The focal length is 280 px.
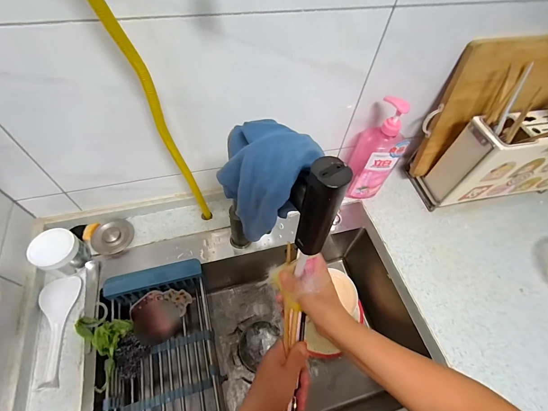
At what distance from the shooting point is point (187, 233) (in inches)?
25.01

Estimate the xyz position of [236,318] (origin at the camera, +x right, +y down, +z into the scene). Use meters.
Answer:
(-0.099, 0.301, 0.735)

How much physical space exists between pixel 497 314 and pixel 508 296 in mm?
64

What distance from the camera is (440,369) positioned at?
326 mm

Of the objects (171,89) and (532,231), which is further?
(532,231)

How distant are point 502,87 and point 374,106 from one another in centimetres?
25.0

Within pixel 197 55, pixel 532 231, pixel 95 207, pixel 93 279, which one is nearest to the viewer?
pixel 197 55

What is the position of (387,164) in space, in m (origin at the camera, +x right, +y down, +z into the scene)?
(0.252, -0.091, 0.614)

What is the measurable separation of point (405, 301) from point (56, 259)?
696 millimetres

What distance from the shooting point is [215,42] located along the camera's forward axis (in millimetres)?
398

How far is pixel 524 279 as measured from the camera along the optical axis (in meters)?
0.641

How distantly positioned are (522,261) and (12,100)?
1056 millimetres

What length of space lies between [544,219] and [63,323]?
114.9cm

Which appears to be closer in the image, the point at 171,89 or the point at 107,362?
the point at 171,89

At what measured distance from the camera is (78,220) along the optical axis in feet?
2.037

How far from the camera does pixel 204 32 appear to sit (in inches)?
15.04

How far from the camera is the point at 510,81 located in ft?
1.776

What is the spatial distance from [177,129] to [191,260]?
277 mm

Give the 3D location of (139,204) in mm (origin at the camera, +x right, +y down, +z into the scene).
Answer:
(-306, -3, 628)

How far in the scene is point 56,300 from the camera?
1.723ft

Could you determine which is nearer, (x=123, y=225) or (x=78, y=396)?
(x=78, y=396)

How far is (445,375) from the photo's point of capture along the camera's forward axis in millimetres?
320

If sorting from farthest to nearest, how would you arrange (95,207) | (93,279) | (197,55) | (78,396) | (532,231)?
(532,231), (95,207), (93,279), (78,396), (197,55)
